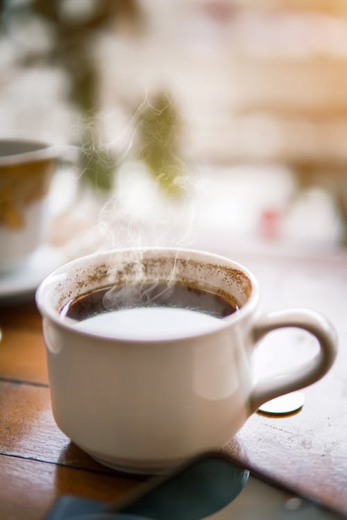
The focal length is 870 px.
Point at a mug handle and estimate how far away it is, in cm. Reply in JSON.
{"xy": [304, 369], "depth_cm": 34.4}
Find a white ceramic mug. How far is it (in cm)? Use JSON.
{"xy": [165, 372], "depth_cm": 31.5}
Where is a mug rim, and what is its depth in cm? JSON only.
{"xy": [114, 338], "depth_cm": 31.1}
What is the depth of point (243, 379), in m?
0.337
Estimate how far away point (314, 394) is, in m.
0.399
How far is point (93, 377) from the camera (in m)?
0.319
